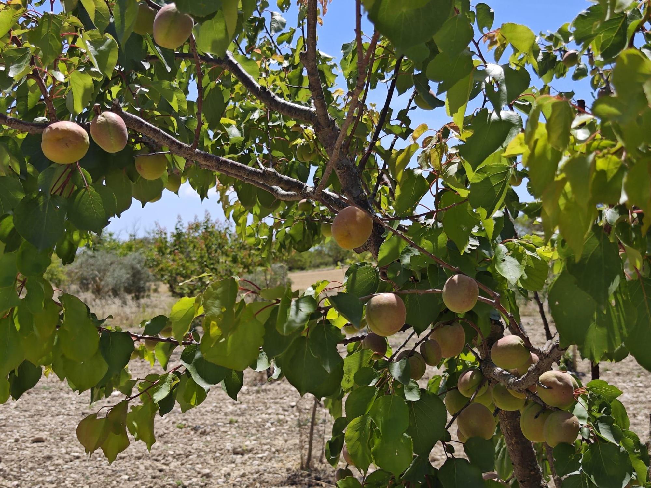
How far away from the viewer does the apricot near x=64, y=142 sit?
Approximately 700 mm

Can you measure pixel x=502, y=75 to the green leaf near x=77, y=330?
Approximately 448 mm

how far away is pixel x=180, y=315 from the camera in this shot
Approximately 706 mm

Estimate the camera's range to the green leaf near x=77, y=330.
Approximately 716 mm

